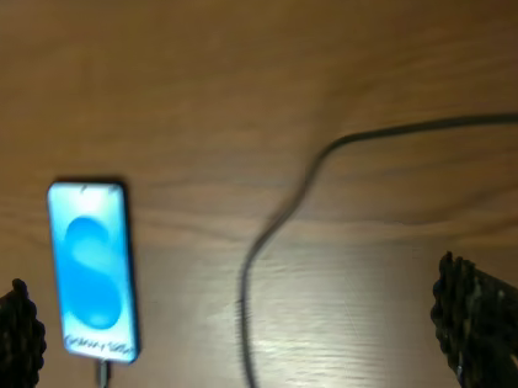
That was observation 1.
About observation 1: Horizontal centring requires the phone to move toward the right.
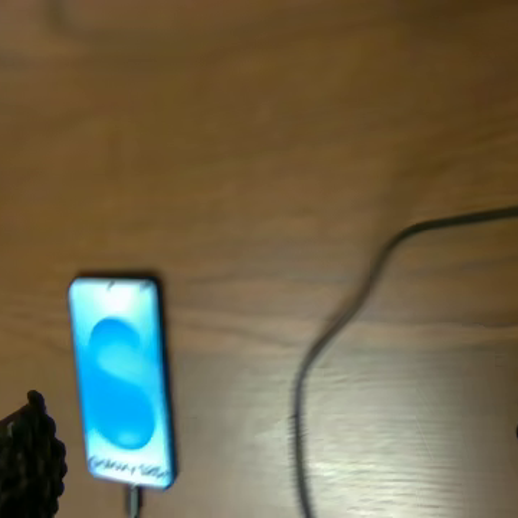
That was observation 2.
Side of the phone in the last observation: left.
